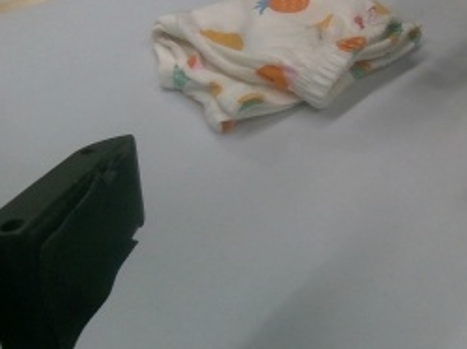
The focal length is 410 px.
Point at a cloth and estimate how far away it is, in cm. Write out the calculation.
Position in the image: (286, 45)
Opposite edges: (161, 85), (396, 17)
Apparent size = √((396 - 161)² + (85 - 17)²) = 245 px
Actual size ≈ 15.1 cm
Distance = focal length · actual size / apparent size = 410 · 15.1 / 245 = 25.3 cm
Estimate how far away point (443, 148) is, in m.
0.210
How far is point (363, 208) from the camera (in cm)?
18.3
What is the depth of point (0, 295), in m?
0.060
